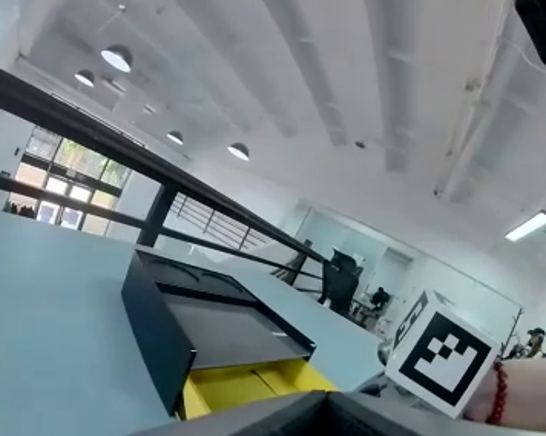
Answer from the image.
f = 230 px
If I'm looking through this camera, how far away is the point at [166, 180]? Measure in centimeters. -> 84 cm from the camera.
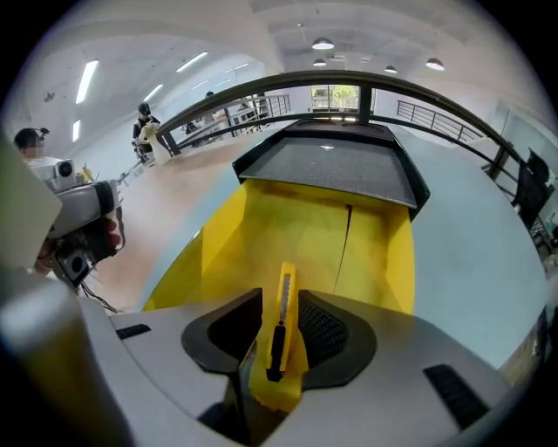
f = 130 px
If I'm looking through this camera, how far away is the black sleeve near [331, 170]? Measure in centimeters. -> 13 cm from the camera.
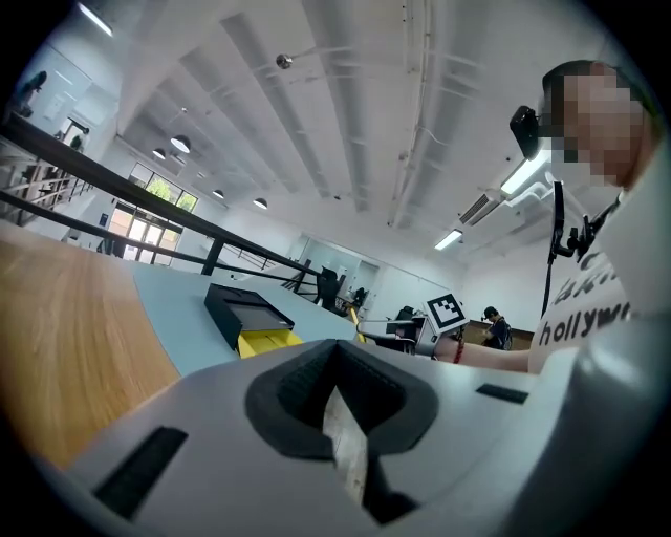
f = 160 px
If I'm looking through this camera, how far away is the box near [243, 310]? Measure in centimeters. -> 44 cm from the camera.
